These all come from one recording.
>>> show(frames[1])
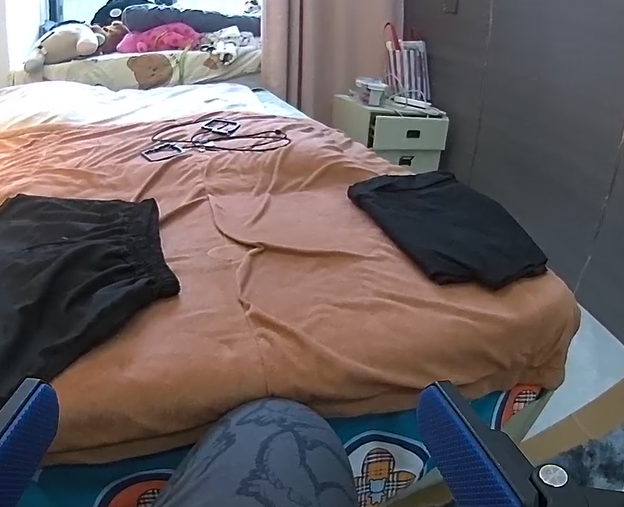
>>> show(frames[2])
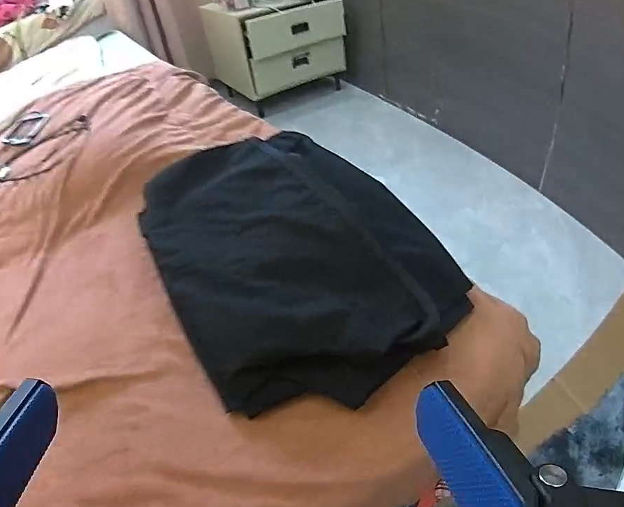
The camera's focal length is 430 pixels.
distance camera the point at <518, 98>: About 123.9 centimetres.
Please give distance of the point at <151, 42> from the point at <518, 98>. About 138.6 centimetres.
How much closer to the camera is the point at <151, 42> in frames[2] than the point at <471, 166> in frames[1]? 33.3 centimetres.
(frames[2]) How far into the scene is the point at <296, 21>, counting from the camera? About 154.1 centimetres.
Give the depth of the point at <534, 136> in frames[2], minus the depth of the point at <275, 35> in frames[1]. -55.2 centimetres.
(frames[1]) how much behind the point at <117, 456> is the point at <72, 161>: About 48.3 centimetres.
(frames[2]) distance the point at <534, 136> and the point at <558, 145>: About 9.1 centimetres.
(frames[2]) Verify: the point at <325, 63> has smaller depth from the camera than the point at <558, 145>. No.
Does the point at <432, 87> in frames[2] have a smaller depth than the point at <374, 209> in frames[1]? No.
